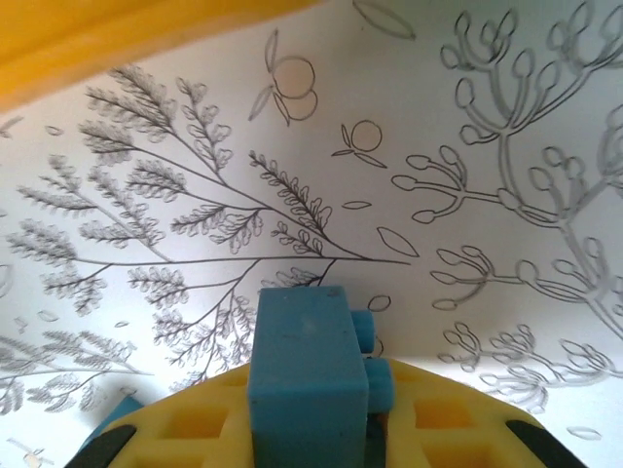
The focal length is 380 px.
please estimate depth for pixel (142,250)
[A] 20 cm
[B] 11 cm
[B] 11 cm

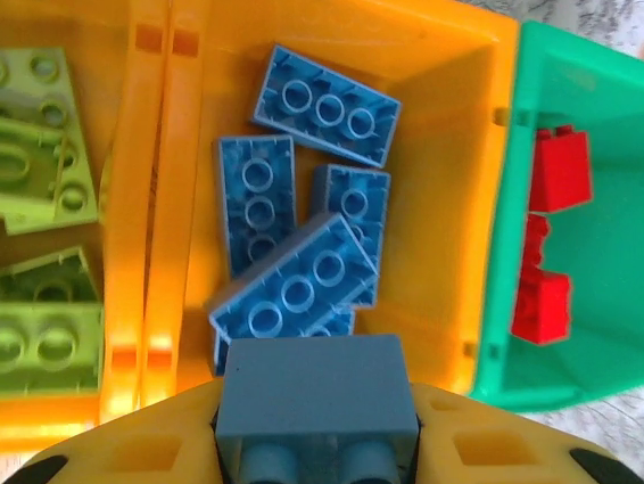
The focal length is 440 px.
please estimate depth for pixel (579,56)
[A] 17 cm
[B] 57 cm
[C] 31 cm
[A] 17 cm

